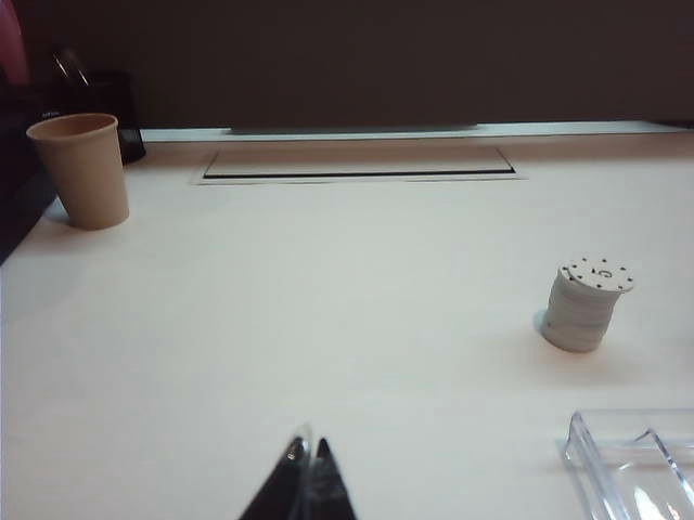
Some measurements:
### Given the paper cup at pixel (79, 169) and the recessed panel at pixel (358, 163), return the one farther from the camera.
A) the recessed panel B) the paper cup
A

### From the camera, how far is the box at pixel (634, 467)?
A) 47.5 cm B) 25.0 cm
B

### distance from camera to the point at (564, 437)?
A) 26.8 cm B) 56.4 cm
A

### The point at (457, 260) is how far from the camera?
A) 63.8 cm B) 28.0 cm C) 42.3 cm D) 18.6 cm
C

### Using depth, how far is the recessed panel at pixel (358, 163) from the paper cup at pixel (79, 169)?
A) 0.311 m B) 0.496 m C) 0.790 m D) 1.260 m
A

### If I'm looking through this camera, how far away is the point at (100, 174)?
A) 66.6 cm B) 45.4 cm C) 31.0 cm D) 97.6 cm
B

